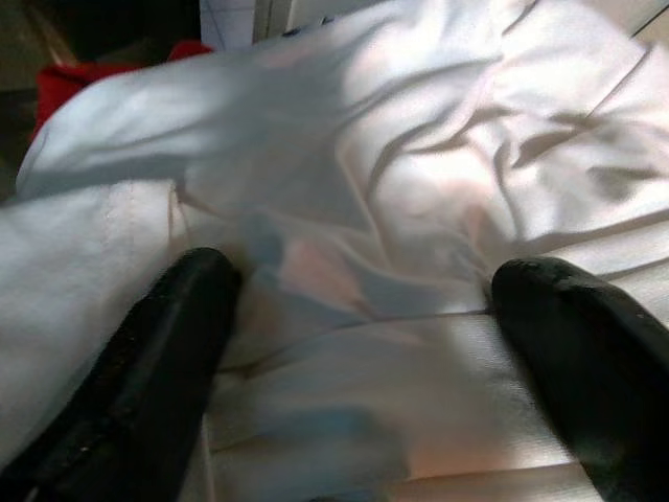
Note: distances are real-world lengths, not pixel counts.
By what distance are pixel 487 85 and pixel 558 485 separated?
0.132 m

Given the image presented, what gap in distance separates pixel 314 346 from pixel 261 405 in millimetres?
15

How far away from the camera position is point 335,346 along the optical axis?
86 millimetres

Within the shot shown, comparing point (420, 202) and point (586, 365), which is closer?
point (586, 365)

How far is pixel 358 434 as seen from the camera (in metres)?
0.073

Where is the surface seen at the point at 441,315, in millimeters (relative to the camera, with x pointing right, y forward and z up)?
(24, 95, -16)

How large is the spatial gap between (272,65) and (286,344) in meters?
0.123

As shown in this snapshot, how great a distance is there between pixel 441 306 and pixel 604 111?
0.113 metres

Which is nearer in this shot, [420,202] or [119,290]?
[119,290]

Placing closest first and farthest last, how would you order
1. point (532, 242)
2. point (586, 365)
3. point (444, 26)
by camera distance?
point (586, 365) → point (532, 242) → point (444, 26)

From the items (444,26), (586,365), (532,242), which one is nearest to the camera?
(586,365)

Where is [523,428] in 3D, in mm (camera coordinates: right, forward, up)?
(35, 79, -34)

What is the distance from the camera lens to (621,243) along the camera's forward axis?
108mm

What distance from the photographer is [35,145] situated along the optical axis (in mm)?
167

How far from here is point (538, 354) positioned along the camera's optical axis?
3.23 inches

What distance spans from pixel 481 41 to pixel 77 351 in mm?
164

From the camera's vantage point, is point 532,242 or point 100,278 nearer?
point 100,278

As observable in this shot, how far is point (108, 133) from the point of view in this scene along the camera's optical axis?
156mm

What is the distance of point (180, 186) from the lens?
12.5 centimetres

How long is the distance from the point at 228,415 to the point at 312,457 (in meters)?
0.017

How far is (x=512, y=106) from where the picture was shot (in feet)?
0.507

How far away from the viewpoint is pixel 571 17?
0.164 m

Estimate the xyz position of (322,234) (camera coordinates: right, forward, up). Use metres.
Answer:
(-0.003, 0.103, 0.003)
